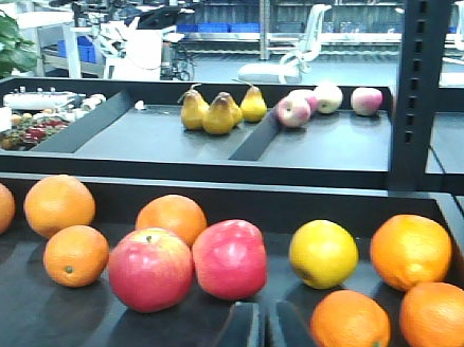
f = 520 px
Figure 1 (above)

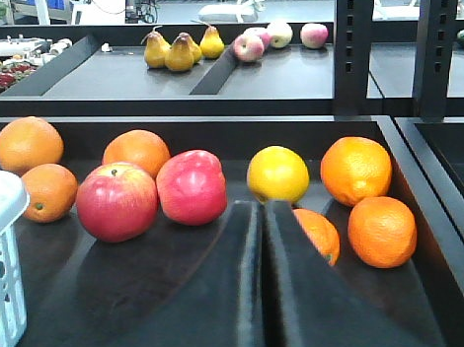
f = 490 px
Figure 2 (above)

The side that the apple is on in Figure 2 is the left.
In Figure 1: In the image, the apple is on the left.
